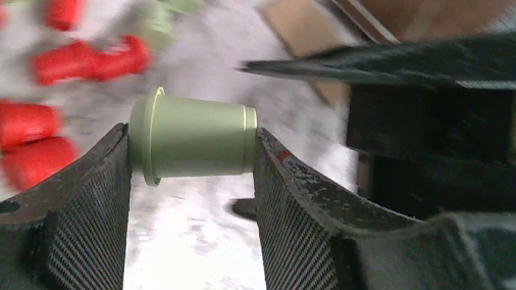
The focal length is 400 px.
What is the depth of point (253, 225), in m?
0.364
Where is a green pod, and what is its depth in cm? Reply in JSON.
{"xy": [181, 136], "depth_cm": 13.4}
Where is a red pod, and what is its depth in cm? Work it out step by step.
Position in the image: (17, 123)
Edge pixels: (19, 102), (31, 141)
Apparent span = √((31 − 19)² + (141 − 102)²) = 41 px
Physical span ≈ 2.8 cm
Depth = focal length × physical span ÷ apparent span = 400 × 2.8 ÷ 41 = 27.3 cm
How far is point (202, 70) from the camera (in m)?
0.405
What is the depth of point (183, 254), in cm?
31.7
